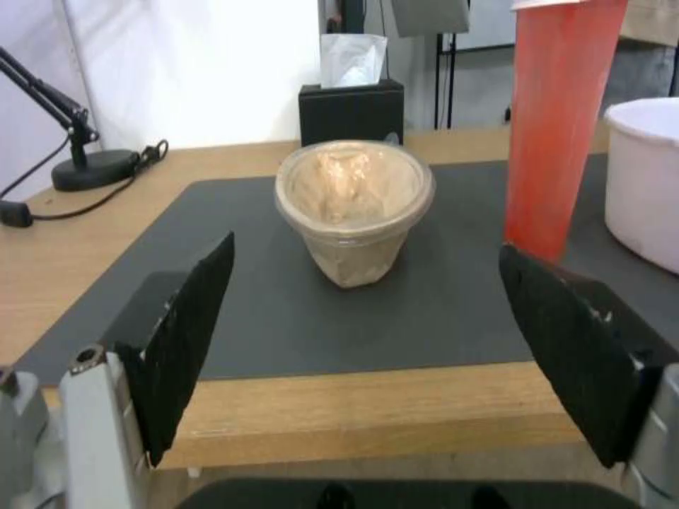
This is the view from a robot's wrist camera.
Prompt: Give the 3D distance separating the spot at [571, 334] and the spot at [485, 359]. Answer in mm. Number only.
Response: 167

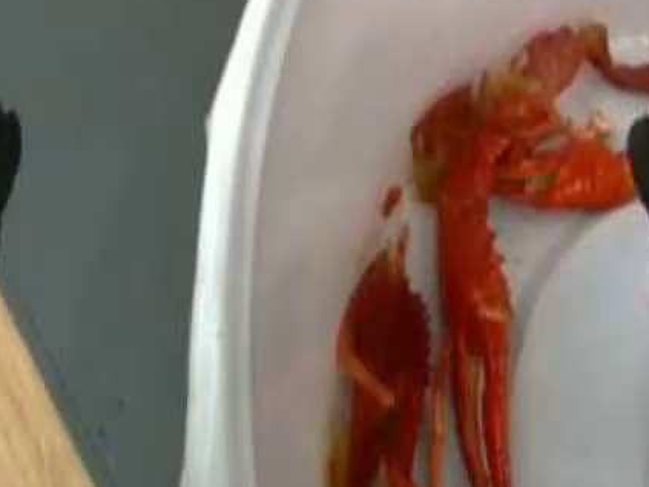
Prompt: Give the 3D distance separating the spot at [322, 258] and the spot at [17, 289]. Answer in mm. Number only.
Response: 83

